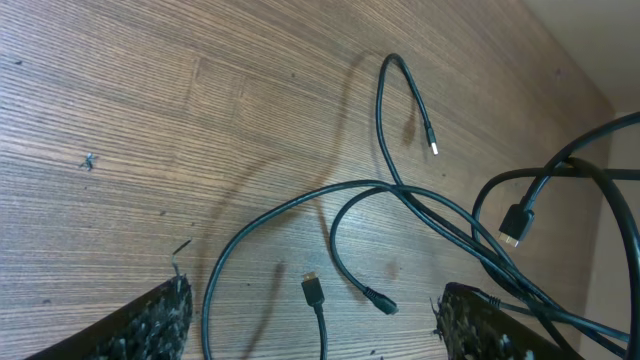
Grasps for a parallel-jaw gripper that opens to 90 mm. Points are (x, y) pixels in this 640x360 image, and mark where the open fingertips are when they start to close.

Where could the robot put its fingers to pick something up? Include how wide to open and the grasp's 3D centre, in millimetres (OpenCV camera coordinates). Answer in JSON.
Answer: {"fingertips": [[358, 308], [381, 279]], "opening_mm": 39, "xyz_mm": [53, 120, 344]}

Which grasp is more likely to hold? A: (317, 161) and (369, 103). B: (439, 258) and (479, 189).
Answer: B

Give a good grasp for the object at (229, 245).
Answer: [[416, 173], [435, 257]]

